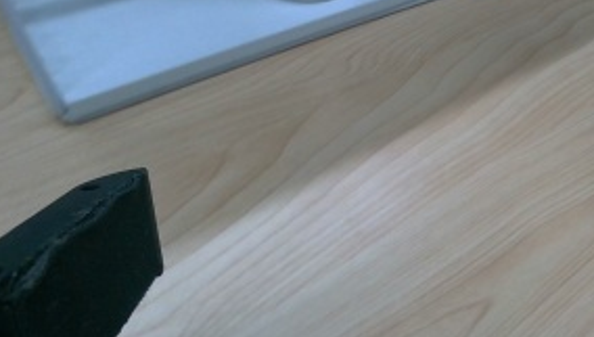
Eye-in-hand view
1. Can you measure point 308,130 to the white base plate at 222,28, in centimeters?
That's roughly 8.4 centimeters.
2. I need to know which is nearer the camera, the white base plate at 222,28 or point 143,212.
point 143,212
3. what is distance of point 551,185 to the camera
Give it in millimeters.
Maybe 217 millimeters.
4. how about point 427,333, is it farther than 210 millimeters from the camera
Nope.
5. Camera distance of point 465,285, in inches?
It's 7.2 inches away.
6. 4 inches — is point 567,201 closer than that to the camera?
Nope.
